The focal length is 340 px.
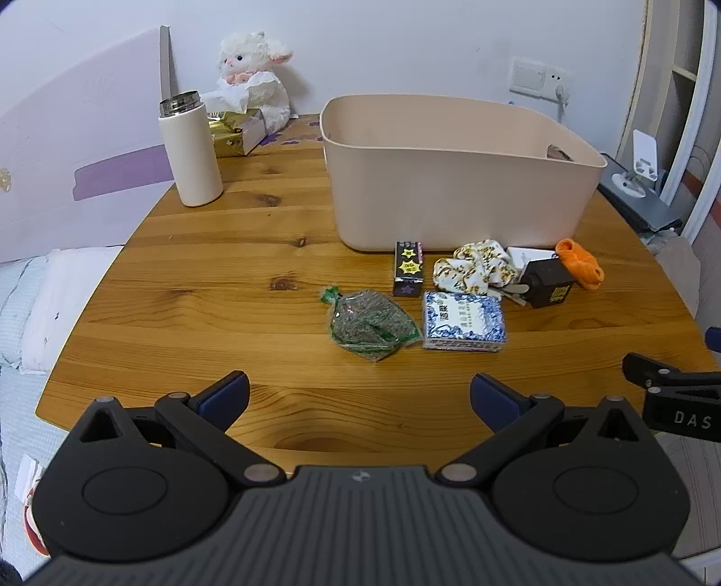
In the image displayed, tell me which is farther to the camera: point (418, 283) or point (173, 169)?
point (173, 169)

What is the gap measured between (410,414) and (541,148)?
1.289 feet

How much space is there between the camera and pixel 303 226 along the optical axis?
0.374 meters

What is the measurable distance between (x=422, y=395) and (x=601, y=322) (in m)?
0.203

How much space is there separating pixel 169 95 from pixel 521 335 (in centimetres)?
81.8

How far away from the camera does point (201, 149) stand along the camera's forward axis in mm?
368

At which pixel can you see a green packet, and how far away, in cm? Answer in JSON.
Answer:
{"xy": [369, 327], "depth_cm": 23.9}

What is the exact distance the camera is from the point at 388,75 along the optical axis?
62.7cm

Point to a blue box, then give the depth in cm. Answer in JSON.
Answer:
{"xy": [464, 321], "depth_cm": 24.7}

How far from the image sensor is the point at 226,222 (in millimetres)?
384

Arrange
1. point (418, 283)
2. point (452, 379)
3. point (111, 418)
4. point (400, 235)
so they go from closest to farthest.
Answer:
point (111, 418) → point (452, 379) → point (418, 283) → point (400, 235)

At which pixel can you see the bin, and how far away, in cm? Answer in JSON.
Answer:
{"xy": [450, 180], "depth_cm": 26.0}

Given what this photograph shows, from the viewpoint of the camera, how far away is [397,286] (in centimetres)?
28.4

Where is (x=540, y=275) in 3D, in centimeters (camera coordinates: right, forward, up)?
(16.1, 26.9, 1.6)

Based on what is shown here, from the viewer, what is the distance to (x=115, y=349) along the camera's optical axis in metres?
0.252

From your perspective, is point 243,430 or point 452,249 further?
point 452,249

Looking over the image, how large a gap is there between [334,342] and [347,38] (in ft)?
2.139

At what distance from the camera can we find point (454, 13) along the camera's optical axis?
509 millimetres

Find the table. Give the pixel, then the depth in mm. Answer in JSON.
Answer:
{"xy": [203, 279], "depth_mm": 315}

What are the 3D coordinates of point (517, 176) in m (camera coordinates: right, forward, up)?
(0.136, 0.255, 0.101)

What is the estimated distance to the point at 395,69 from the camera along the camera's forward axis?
0.617 meters
